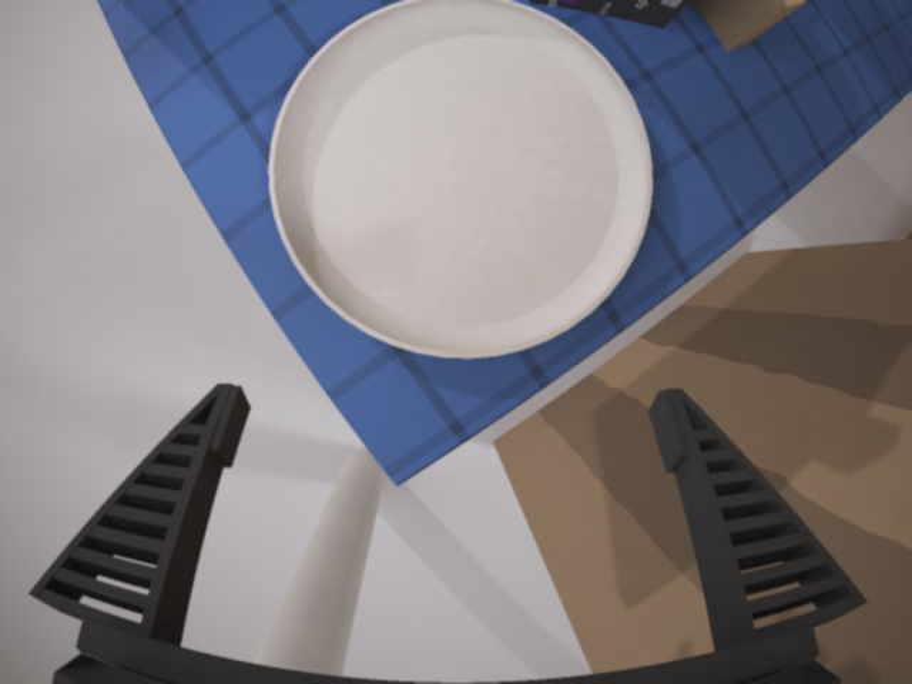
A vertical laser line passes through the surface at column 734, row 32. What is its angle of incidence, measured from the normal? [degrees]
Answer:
roughly 90°
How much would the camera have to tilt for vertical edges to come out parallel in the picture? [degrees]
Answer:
roughly 83°
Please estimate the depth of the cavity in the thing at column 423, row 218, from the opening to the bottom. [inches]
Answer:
roughly 0.4 inches
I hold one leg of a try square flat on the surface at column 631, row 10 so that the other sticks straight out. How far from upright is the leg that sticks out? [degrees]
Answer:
roughly 90°
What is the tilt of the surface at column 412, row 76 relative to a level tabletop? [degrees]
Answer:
roughly 0°
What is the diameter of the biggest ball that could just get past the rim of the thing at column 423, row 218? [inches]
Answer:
roughly 5.8 inches
